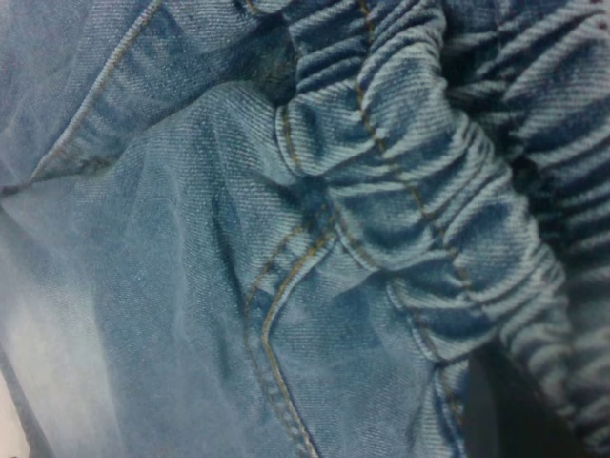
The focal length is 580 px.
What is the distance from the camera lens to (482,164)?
0.116 meters

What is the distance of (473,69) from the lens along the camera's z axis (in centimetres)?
11.9

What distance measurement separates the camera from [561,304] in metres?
0.115

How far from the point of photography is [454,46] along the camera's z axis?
4.74 inches

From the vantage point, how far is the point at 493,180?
116mm

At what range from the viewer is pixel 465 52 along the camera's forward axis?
0.119 m
